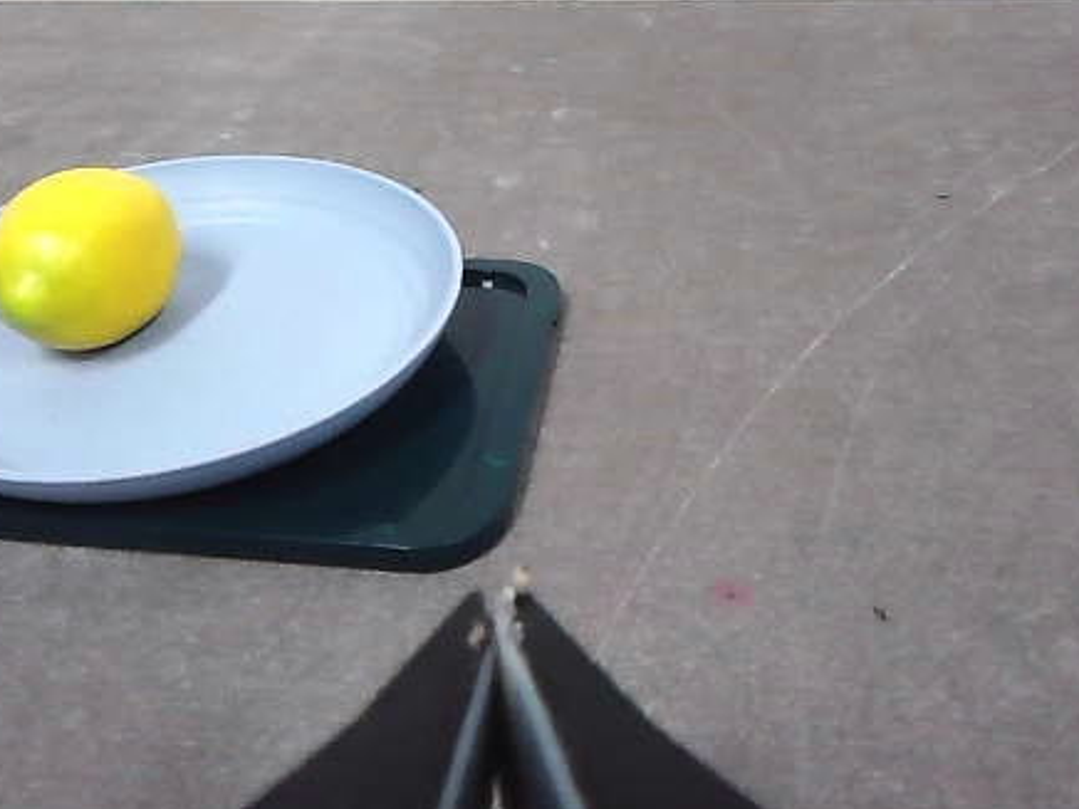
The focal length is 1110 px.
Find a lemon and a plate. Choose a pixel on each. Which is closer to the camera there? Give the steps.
Lemon: pixel (85, 246), depth ≈ 35.7 cm
Plate: pixel (320, 270), depth ≈ 41.8 cm
Compare the depths: 35.7 < 41.8
Closer to the camera: lemon
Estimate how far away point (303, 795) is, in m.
0.084
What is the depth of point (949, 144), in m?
0.511
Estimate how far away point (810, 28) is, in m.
0.656
